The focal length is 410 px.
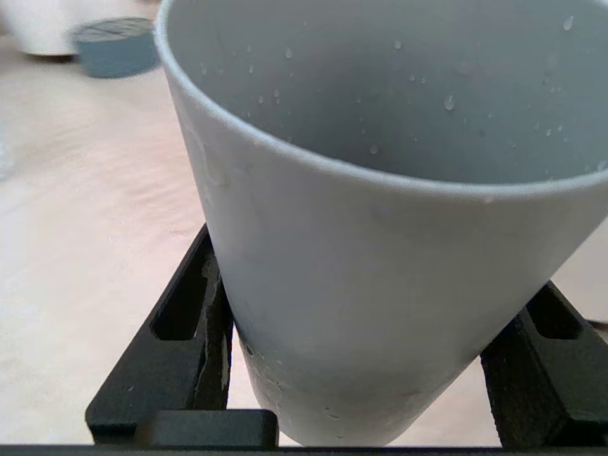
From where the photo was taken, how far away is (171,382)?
0.071 metres

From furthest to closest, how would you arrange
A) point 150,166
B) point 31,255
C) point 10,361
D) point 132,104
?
point 132,104, point 150,166, point 31,255, point 10,361

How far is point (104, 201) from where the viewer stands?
0.378 m

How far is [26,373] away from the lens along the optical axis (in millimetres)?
244

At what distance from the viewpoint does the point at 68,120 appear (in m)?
0.514

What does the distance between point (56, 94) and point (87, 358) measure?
1.561 ft

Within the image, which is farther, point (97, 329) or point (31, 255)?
point (31, 255)

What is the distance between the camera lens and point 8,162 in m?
0.436

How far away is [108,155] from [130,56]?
22.2cm

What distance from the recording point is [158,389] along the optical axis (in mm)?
70

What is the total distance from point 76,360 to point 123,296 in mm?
52

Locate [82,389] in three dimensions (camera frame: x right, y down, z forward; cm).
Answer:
(-12.8, 9.3, 23.5)

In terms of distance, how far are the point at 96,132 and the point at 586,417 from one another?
20.90 inches

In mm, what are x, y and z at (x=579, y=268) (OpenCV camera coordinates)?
(149, 22, 218)

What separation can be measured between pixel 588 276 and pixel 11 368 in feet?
1.112

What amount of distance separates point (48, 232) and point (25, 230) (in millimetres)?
21

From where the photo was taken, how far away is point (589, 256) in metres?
0.212

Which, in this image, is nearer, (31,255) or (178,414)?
(178,414)

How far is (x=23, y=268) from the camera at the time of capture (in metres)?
0.315

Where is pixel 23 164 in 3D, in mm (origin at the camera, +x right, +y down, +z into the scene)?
(-297, -67, 436)

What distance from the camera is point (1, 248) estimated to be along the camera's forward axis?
13.17 inches

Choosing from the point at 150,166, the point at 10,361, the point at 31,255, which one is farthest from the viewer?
the point at 150,166

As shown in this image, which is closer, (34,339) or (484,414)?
(484,414)
